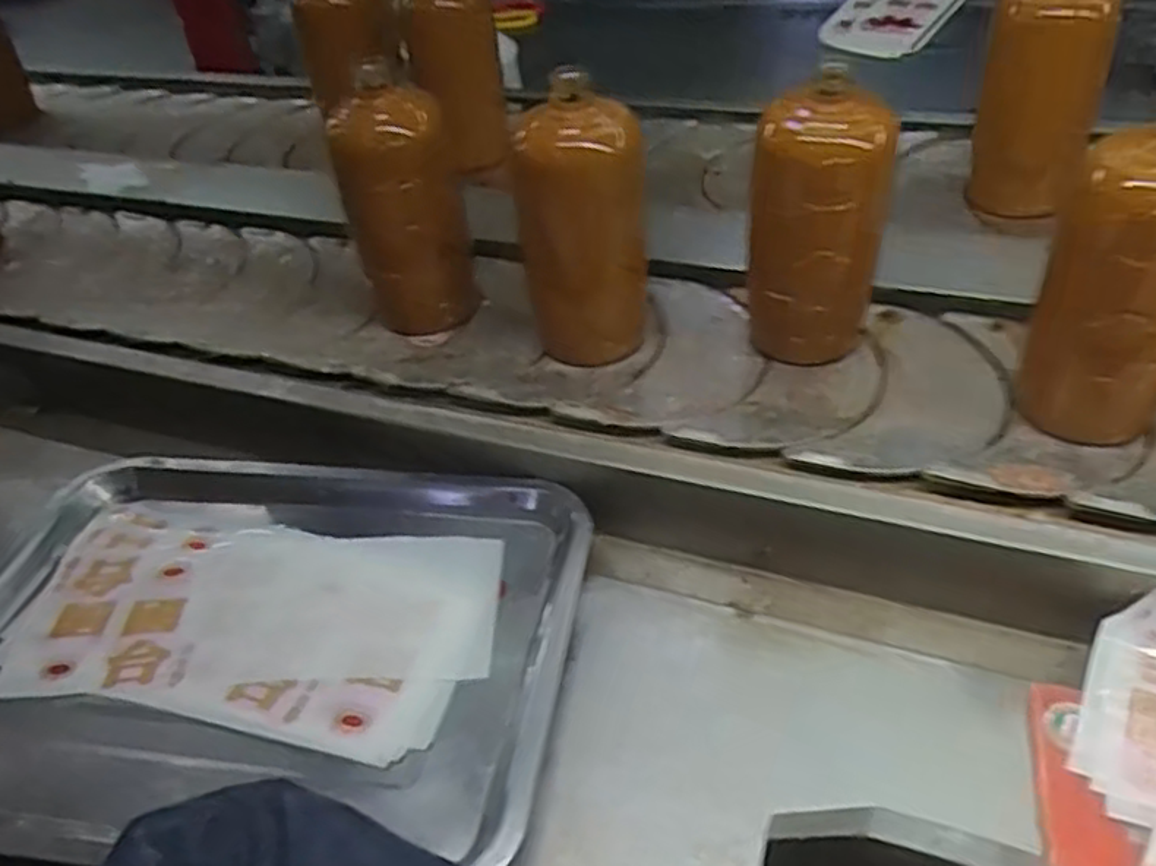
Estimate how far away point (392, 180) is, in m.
0.619
